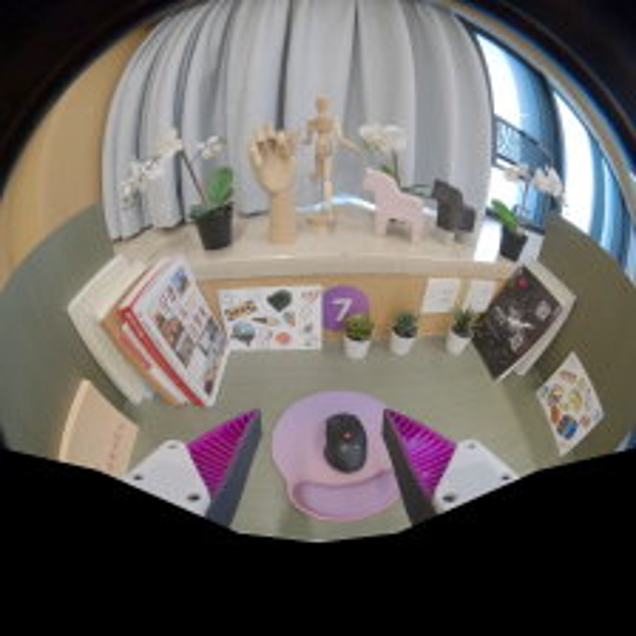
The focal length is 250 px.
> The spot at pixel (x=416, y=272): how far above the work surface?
It's 181 millimeters up.
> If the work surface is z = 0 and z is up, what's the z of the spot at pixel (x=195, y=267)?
Its height is 208 millimeters.
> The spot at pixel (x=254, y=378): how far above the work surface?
It's 0 millimeters up.
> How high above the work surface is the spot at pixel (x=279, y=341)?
Its height is 23 millimeters.
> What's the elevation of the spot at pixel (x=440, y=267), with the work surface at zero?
It's 195 millimeters up.
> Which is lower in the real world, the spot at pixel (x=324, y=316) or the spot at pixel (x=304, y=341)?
The spot at pixel (x=304, y=341) is lower.
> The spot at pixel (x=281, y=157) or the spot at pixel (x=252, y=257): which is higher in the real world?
It's the spot at pixel (x=281, y=157).
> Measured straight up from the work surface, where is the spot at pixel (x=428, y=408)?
Its height is 0 millimeters.
